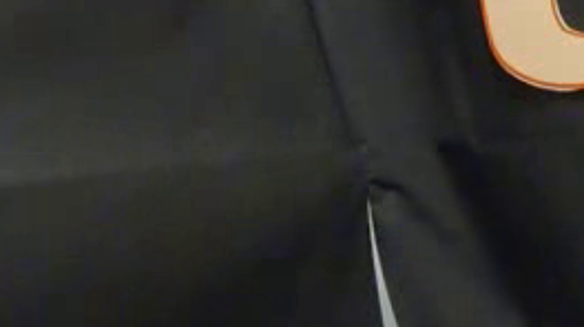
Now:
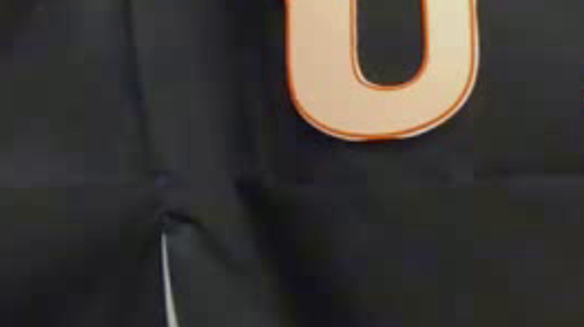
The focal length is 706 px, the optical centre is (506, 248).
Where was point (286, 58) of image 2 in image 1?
[482, 13]
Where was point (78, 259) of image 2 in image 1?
[286, 233]
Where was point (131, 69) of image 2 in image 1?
[318, 39]
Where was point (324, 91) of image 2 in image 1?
[527, 43]
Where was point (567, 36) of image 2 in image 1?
out of view
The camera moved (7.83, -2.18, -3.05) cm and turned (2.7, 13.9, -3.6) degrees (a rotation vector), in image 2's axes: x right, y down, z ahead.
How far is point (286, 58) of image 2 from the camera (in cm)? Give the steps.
Match in image 1: (482, 13)
Lens distortion: too large to triangulate
Estimated depth: about 91.9 cm
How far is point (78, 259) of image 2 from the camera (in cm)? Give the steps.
Match in image 1: (286, 233)
Lens distortion: too large to triangulate
Estimated depth: about 77.1 cm
